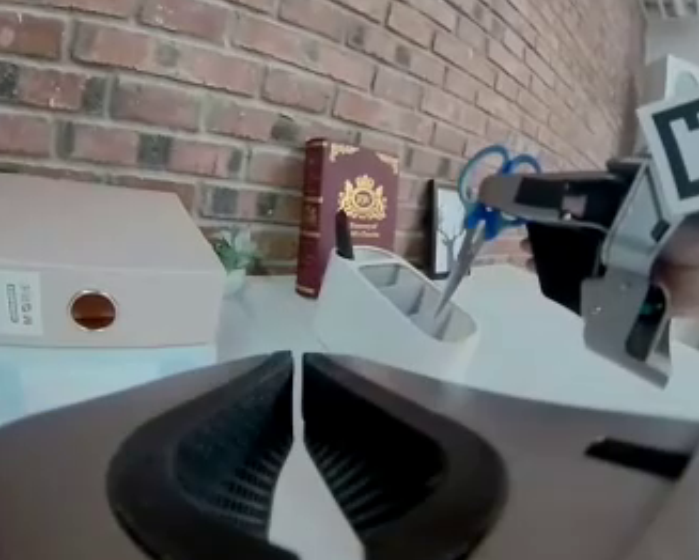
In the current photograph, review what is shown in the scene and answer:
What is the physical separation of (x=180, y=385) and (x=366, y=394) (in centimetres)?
5.1

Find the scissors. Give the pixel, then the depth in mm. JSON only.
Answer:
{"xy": [484, 219], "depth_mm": 255}

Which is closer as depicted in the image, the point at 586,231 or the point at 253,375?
the point at 253,375

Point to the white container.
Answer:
(390, 302)

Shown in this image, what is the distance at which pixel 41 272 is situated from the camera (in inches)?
5.15

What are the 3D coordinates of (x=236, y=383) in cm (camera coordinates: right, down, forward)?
(-3.1, 3.0, 8.9)

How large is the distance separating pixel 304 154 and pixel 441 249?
0.365 m

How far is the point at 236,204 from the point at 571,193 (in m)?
0.392

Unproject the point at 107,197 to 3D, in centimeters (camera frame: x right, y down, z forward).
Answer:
(-24.8, -7.4, 27.0)

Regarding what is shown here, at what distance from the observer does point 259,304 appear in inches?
16.53

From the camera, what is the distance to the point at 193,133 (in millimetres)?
349

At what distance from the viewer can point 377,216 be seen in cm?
50.4

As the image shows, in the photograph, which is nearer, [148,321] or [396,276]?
[148,321]

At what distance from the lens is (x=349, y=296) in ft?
1.130

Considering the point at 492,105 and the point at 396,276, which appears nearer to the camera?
the point at 396,276

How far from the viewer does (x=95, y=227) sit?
0.194m

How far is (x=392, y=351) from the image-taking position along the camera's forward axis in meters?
0.310

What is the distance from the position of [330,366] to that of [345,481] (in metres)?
0.038

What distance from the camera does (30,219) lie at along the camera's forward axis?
0.166 m
